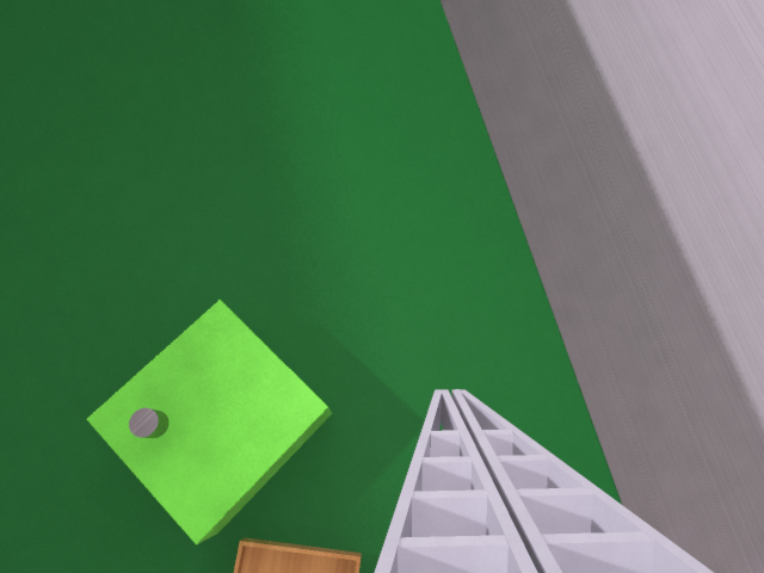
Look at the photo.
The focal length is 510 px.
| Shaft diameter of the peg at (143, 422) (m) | 0.016 |
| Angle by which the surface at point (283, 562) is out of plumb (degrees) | 90 |
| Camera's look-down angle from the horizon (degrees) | 71 |
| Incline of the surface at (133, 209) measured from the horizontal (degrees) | 0 |
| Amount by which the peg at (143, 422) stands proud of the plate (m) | 0.017 |
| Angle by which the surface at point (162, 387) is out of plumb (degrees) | 90 |
